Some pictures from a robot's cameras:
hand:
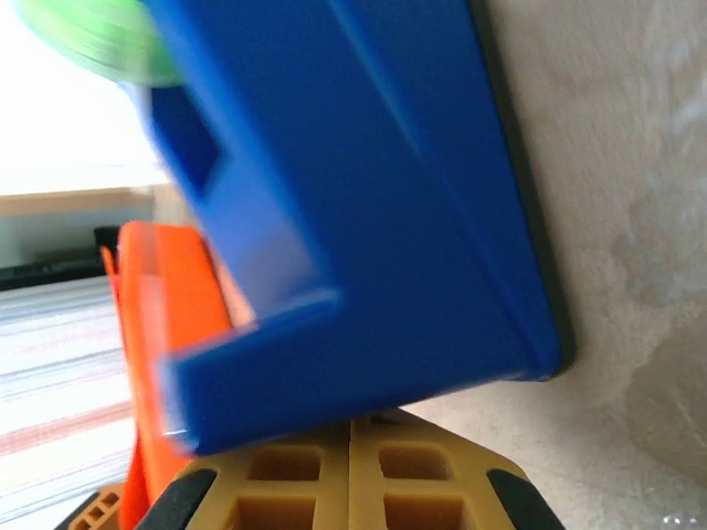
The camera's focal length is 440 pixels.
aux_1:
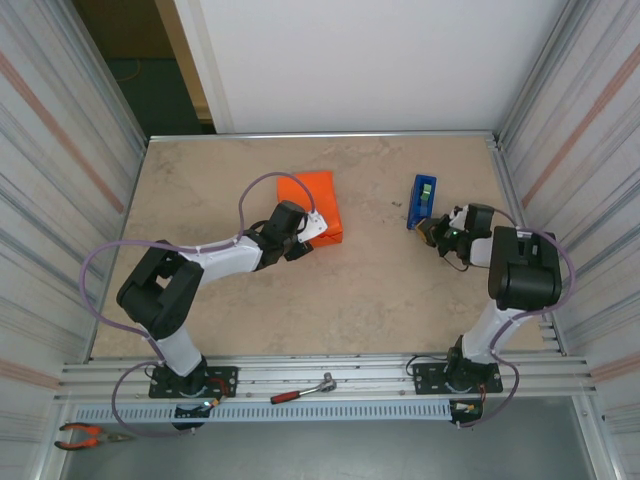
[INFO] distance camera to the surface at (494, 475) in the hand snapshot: 0.062 m
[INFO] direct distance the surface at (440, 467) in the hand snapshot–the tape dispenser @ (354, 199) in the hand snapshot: 0.045 m
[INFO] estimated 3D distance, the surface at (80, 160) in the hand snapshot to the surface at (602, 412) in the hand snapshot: 0.752 m
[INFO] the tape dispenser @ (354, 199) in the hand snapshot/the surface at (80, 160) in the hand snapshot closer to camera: the tape dispenser @ (354, 199) in the hand snapshot
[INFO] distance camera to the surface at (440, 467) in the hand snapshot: 0.071 m
